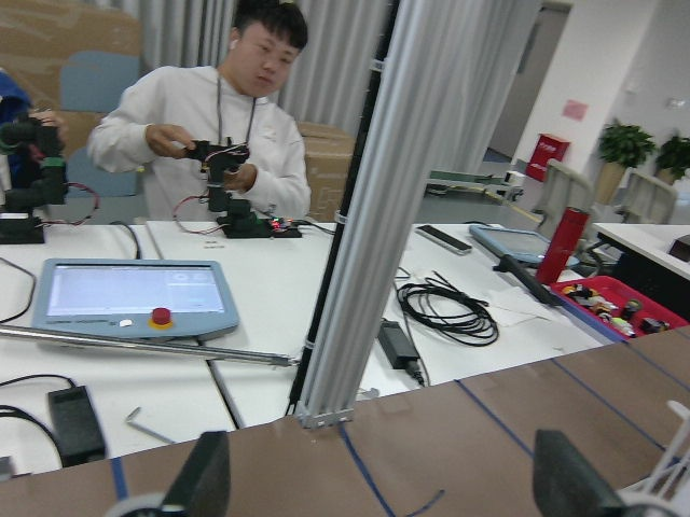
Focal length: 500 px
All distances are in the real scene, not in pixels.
Quick check: how far is pixel (417, 135) from pixel (528, 310)?
Approx. 881mm

How much greater is the camera distance to pixel (439, 266) than to pixel (347, 264)?
Approx. 814mm

How far back from the lens is pixel (281, 462)?
Approx. 548mm

Of pixel (165, 158) and pixel (12, 376), which one is farther from the camera?
Pixel (165, 158)

